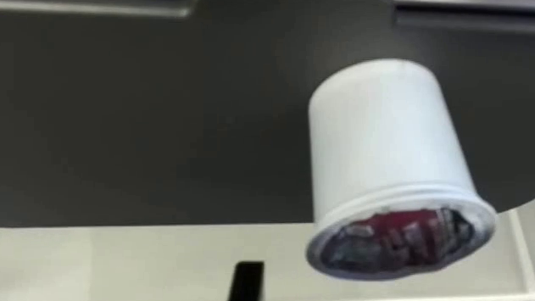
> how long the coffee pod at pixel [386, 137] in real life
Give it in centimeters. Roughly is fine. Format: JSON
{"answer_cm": 6}
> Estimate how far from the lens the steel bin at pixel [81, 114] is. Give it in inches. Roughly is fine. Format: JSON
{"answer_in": 7}
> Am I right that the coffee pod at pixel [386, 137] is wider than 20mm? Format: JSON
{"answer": true}
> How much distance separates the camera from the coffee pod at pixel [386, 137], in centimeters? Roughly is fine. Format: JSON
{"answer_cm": 15}
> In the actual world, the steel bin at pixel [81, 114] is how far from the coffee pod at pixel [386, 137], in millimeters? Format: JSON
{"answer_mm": 82}
